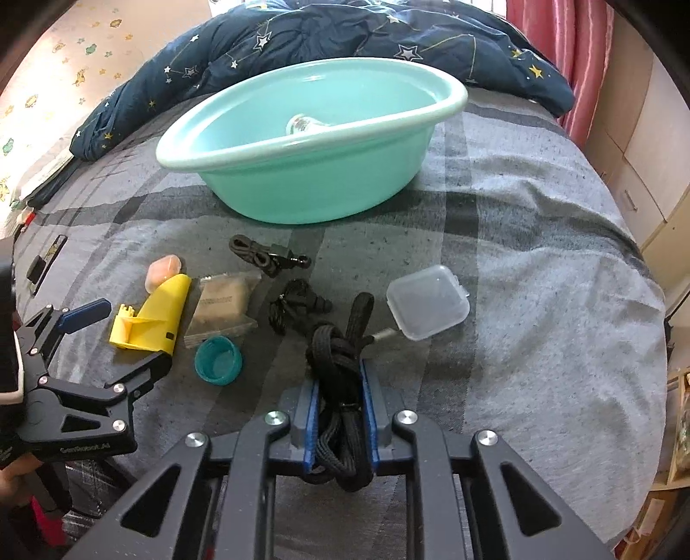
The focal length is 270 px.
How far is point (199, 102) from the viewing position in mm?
505

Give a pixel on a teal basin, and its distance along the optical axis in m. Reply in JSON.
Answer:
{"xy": [310, 190], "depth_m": 0.158}

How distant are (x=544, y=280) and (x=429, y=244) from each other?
93mm

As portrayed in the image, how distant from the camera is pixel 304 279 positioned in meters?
0.180

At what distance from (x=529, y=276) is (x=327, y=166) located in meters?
0.157

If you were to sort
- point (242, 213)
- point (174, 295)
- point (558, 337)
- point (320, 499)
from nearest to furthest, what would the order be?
point (320, 499) < point (558, 337) < point (174, 295) < point (242, 213)

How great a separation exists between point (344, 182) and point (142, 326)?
7.45 inches

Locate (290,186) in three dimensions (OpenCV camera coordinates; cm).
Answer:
(-3.1, -7.0, 15.2)

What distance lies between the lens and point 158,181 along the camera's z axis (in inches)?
11.74

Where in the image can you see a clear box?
(427, 301)

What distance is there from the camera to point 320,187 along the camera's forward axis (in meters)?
0.156

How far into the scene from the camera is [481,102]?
1.057ft

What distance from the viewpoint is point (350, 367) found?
105 millimetres

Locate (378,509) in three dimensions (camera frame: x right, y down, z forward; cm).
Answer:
(1.9, 10.8, 10.3)

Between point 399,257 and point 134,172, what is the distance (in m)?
0.520

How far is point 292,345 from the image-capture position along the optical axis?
15.7cm

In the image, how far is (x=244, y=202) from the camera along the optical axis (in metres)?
0.178

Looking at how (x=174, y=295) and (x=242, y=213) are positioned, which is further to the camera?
(x=242, y=213)
